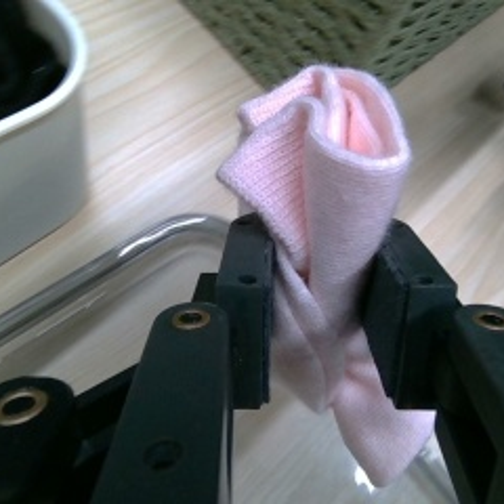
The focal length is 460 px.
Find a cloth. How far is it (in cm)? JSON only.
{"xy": [311, 173], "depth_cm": 8.3}
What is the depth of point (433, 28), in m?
0.23
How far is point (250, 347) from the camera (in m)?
0.08
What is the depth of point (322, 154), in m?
0.08
